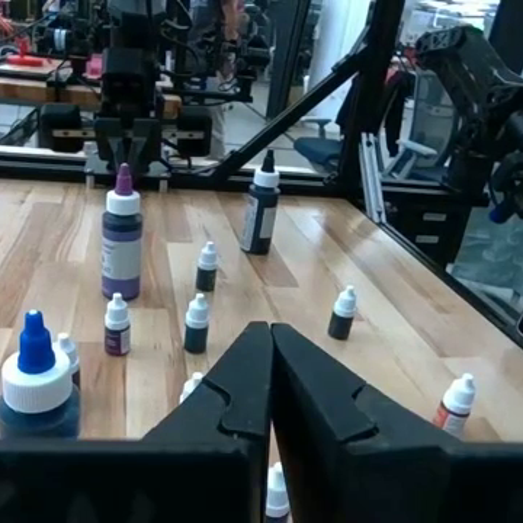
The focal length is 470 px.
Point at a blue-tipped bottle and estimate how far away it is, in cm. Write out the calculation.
Pixel: (37, 401)
Endpoints: (2, 374), (70, 372)
Size in pixels = sqrt((70 - 2)^2 + (374 - 372)^2) = 68 px
Actual size: about 2.6 cm
Depth = focal length * actual size / size in pixels = 470 * 2.6 / 68 = 18.0 cm
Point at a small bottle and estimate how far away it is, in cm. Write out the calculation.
Pixel: (263, 189)
Endpoints: (253, 254), (270, 150)
Size in pixels = sqrt((270 - 253)^2 + (254 - 150)^2) = 105 px
Actual size: about 12.3 cm
Depth = focal length * actual size / size in pixels = 470 * 12.3 / 105 = 55.1 cm
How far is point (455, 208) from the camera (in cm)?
84.4
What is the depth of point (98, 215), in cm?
59.9
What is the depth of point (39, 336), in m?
0.19
